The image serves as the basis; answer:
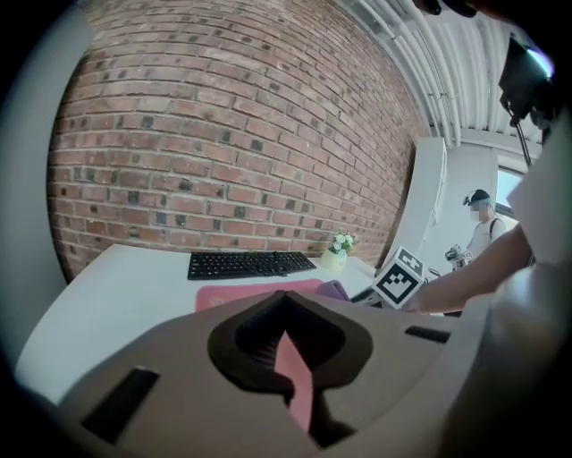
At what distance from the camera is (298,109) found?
1.374 ft

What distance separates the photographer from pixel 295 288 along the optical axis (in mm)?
393

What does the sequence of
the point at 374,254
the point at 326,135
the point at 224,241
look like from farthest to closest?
the point at 374,254 > the point at 326,135 > the point at 224,241

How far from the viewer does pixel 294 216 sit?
0.567 m

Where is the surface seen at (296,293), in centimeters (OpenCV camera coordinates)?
(0.9, 5.2, 9.8)

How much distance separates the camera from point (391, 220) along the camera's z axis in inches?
41.54

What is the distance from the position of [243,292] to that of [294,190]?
404 mm

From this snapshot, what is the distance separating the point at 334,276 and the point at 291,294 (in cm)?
49.2

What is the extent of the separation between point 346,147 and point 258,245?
623 millimetres

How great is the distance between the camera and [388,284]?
0.585 ft

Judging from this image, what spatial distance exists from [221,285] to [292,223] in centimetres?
36.8

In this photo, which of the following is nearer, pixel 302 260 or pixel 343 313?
pixel 343 313

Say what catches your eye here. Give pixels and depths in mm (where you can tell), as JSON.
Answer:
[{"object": "person", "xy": [483, 224]}, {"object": "brick wall", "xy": [223, 151], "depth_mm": 371}]

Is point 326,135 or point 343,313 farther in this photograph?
point 326,135

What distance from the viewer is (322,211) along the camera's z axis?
0.629 m

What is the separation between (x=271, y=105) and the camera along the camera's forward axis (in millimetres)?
374

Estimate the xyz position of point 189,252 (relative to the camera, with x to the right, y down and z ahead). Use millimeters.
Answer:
(-338, 93, 416)

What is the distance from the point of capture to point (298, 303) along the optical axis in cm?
8.5
